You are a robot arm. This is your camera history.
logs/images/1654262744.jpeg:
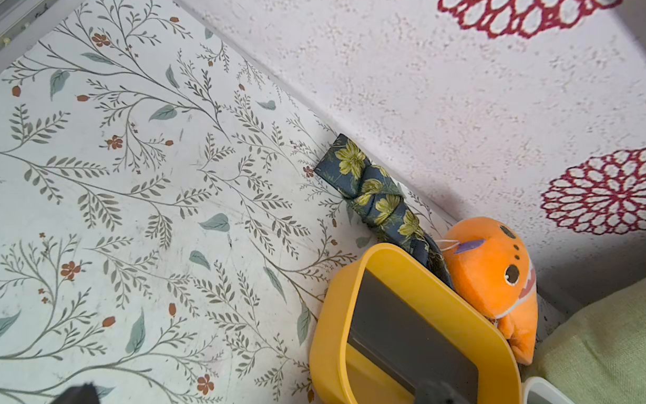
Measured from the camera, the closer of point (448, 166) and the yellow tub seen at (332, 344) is the yellow tub seen at (332, 344).
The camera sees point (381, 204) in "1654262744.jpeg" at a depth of forty-three centimetres.
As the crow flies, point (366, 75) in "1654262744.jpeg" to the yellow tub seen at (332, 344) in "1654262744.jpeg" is thirty-one centimetres.
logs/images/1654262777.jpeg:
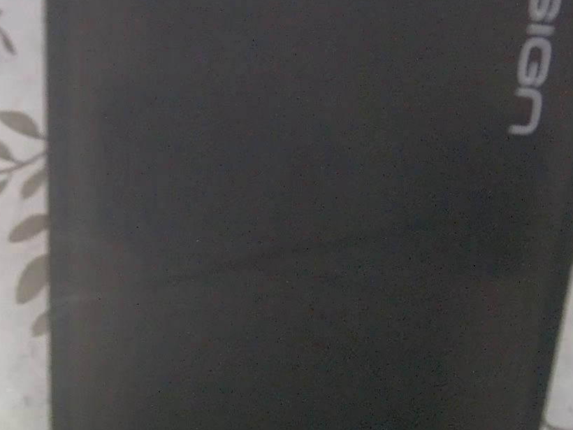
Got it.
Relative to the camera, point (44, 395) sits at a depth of nine centimetres.
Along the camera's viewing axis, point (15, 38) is eight centimetres out.
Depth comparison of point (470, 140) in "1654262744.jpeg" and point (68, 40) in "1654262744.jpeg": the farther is point (470, 140) in "1654262744.jpeg".
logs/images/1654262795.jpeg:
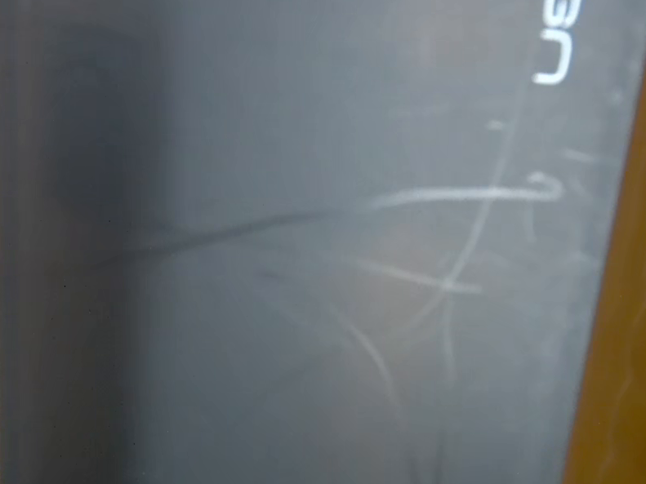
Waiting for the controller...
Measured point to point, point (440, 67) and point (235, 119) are two centimetres apart.
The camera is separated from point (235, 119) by six centimetres.
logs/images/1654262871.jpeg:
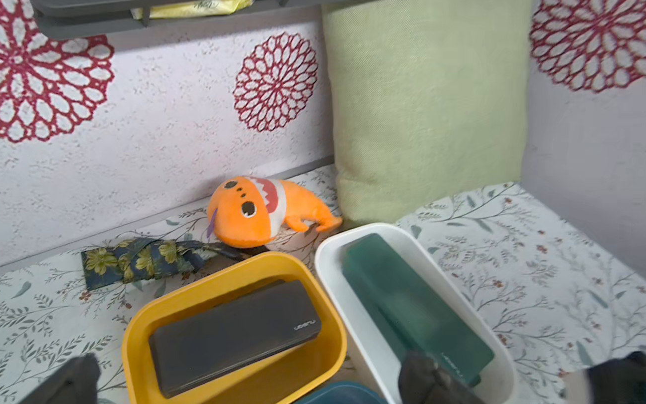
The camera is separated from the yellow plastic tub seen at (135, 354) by thirty-five centimetres.
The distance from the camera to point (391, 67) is forty-nine centimetres.
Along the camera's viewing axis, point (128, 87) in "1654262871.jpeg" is forty-one centimetres out.
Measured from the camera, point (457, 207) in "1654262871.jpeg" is sixty-eight centimetres away.
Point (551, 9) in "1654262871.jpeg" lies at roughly sixty-seven centimetres from the camera.
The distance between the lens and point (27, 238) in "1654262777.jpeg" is eight centimetres.
